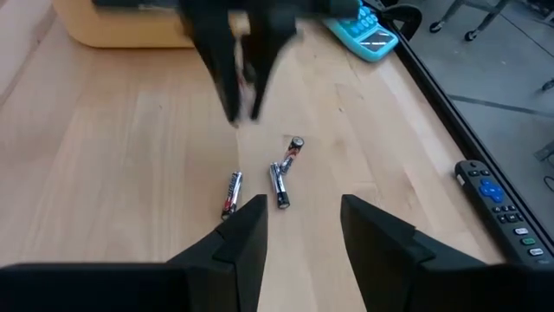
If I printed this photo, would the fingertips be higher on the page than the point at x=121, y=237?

yes

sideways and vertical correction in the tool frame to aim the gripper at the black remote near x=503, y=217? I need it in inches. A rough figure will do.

right 9 / down 4

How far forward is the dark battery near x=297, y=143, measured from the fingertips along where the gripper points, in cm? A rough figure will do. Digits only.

12

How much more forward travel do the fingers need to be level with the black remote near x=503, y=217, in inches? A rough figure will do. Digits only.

6

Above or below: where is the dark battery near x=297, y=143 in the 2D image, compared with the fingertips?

above

